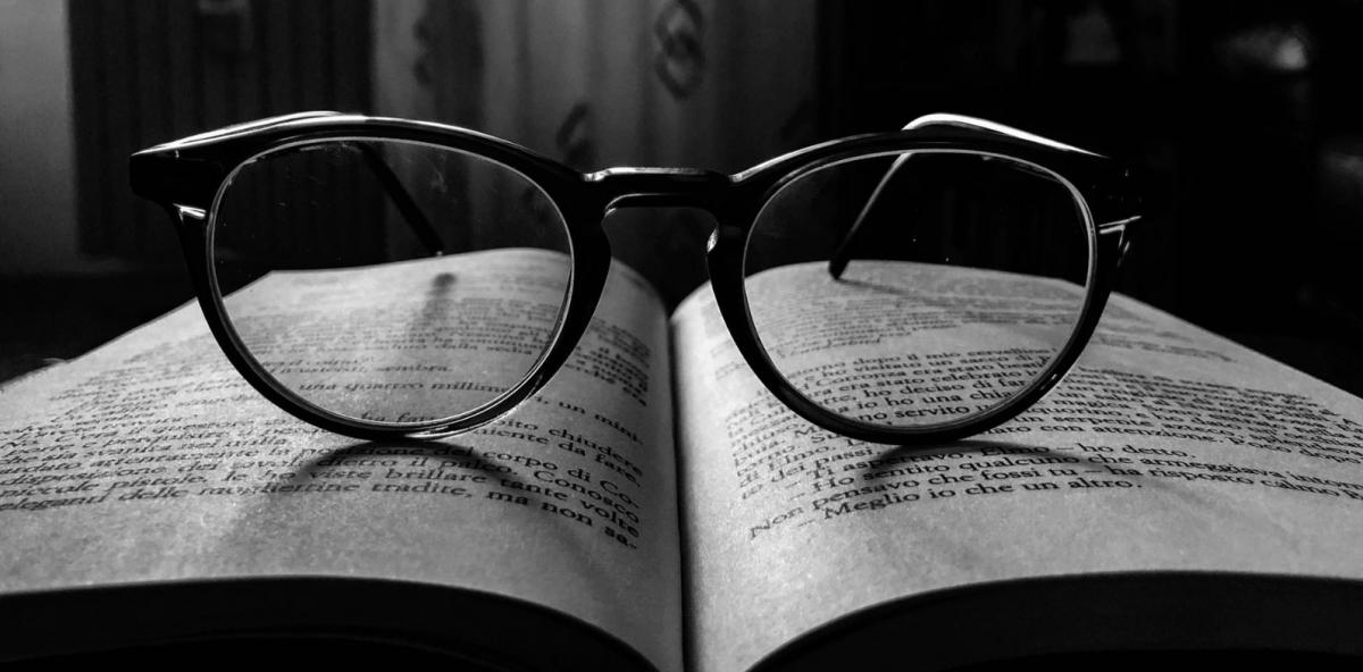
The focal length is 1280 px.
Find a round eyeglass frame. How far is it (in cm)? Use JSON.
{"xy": [586, 242], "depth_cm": 17.8}
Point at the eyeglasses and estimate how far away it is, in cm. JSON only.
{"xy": [526, 269], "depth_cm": 19.2}
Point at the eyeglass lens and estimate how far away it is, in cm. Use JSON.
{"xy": [390, 276], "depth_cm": 19.3}
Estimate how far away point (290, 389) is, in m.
0.18
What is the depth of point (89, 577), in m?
0.13
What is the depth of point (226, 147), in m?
0.17
